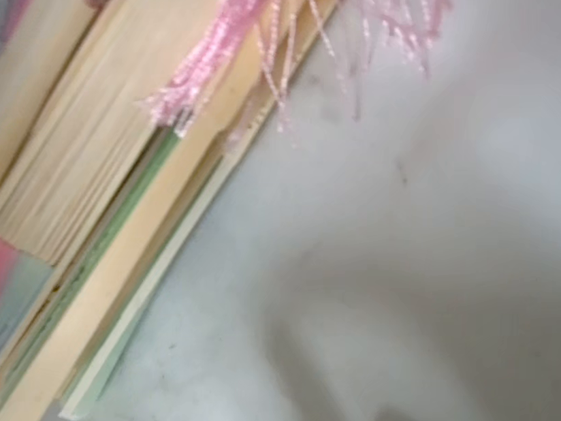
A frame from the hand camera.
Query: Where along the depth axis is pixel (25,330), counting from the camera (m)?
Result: 0.149
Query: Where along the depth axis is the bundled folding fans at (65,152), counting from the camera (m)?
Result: 0.125
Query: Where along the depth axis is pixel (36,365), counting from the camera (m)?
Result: 0.145
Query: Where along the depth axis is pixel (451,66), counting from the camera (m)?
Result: 0.105
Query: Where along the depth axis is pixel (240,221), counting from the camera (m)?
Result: 0.141
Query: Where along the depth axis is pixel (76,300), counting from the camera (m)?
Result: 0.140
